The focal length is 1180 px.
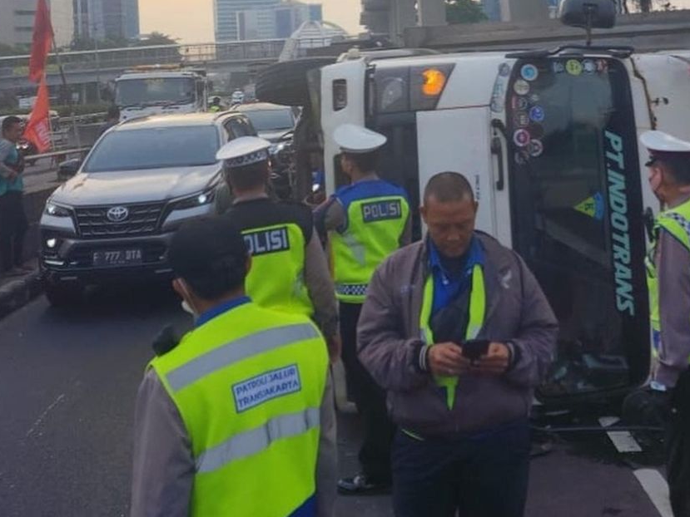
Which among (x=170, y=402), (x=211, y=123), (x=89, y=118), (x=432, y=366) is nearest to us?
(x=170, y=402)

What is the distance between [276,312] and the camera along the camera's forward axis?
2881mm

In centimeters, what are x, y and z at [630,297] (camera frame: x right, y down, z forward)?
(152, 21, 625)

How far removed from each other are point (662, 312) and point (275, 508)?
6.45ft

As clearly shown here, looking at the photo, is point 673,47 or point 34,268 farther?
point 34,268

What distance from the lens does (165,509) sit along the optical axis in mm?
2609

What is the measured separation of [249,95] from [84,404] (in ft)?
119

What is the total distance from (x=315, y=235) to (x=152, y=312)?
660cm

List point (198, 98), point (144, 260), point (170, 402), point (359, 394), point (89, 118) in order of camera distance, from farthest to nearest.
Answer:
point (89, 118) → point (198, 98) → point (144, 260) → point (359, 394) → point (170, 402)

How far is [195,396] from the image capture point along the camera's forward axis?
8.57 ft

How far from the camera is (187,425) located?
2.62 metres

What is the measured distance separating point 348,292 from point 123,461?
185 centimetres

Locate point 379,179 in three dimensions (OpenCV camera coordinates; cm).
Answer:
(17, -39, 579)

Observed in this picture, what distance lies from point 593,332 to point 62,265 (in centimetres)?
632

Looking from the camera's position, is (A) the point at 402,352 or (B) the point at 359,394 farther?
(B) the point at 359,394

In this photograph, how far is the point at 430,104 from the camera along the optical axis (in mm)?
6157

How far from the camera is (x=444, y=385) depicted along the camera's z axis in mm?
3521

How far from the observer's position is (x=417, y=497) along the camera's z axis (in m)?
3.62

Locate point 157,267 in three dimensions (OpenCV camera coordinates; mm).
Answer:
(-1745, 81, 11093)

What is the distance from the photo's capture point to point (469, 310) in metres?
3.57

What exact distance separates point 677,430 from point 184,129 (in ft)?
31.3

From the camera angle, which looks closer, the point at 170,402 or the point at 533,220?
the point at 170,402

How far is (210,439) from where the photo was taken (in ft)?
8.65
